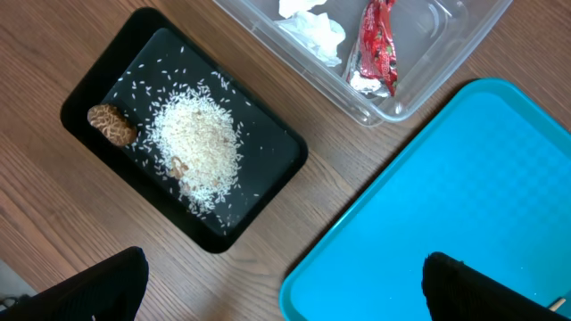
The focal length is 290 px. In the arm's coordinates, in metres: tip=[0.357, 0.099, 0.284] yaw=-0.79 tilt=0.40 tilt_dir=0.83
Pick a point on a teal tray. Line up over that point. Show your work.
Teal tray: at (467, 199)
Where the gripper would land: (291, 174)
Error right in the image ≈ 0.229 m
Error up in the image ≈ -0.031 m
Image right, in the arm's axes = (cos(yaw), sin(yaw)) = (cos(-0.79), sin(-0.79)) = (0.704, -0.710)
Image up, in the arm's axes = (-sin(yaw), cos(yaw)) = (0.710, 0.704)
Move = error right × image right + error up × image up = 0.229 × (0.704, -0.710) + (-0.031) × (0.710, 0.704) = (0.139, -0.184) m
New position = tip + move = (0.357, 0.099) + (0.139, -0.184) = (0.496, -0.085) m
Length of the move = √(0.139² + (-0.184)²) = 0.231 m
Lined up before moving (within 0.02 m)? 0.231 ≥ 0.02, so no
